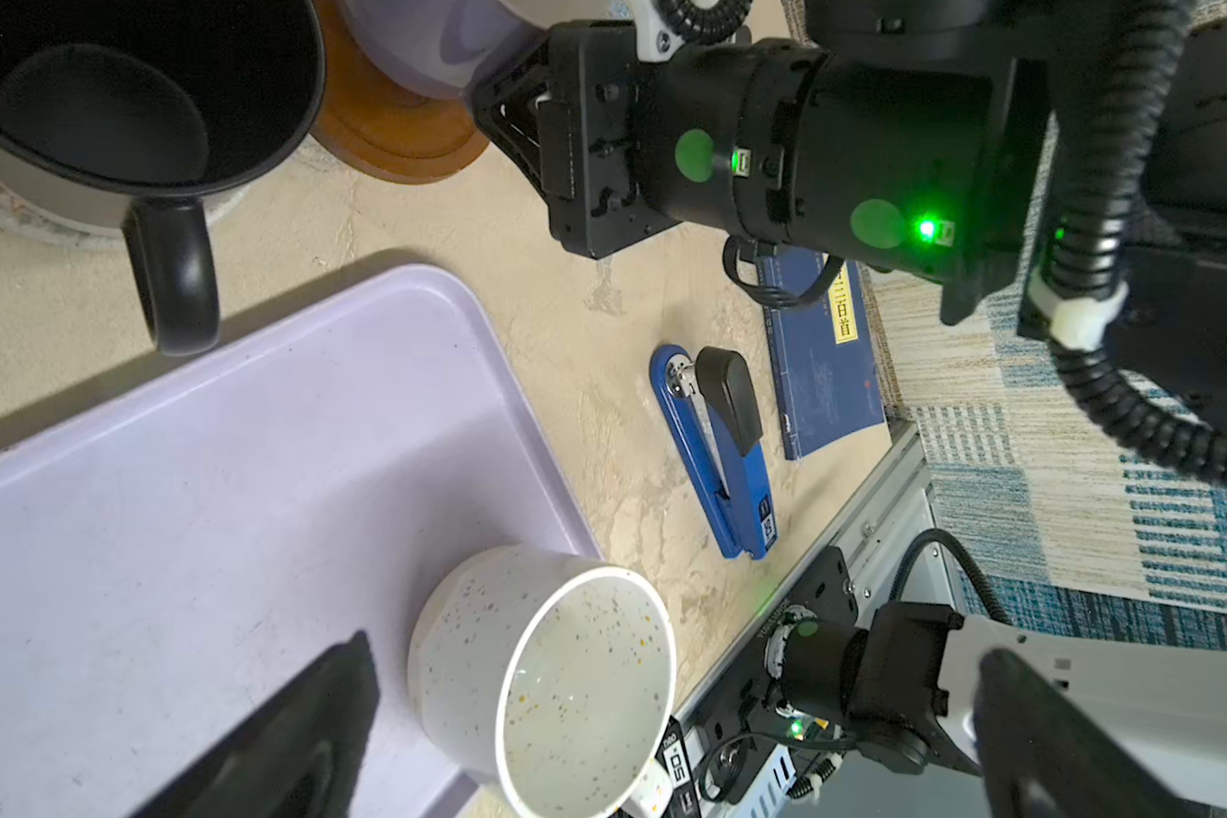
| length (the speckled white cup at (494, 674)) | 11.4 centimetres |
| the wooden coaster at (408, 139) distance to camera | 29.8 centimetres |
